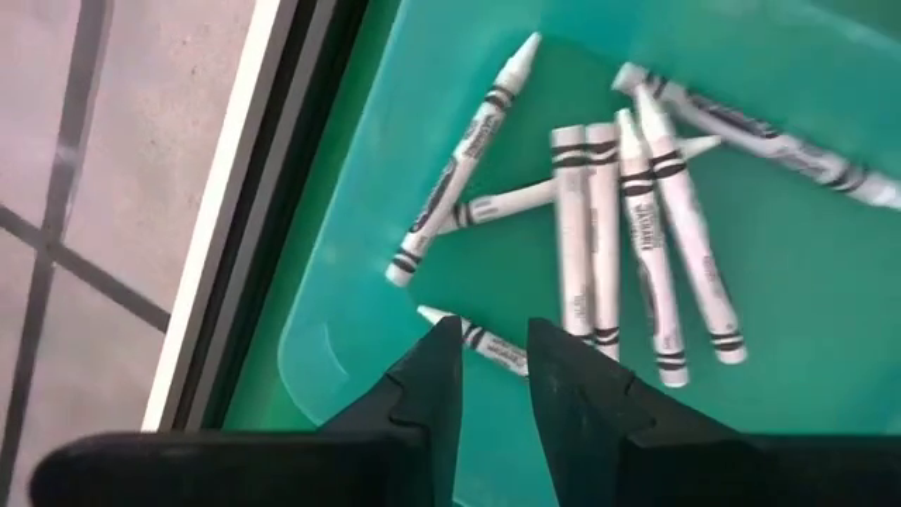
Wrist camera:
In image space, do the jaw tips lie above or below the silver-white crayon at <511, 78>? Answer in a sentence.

The jaw tips appear below the silver-white crayon at <511, 78> in the photo.

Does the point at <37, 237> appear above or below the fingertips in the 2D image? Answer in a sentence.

The point at <37, 237> appears above the fingertips in the 2D image.

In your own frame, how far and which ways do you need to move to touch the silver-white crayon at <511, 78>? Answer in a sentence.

Along the gripper's own axes, the silver-white crayon at <511, 78> is offset from the fingertips by 0.3 in right, 2.3 in up and 2.2 in forward.

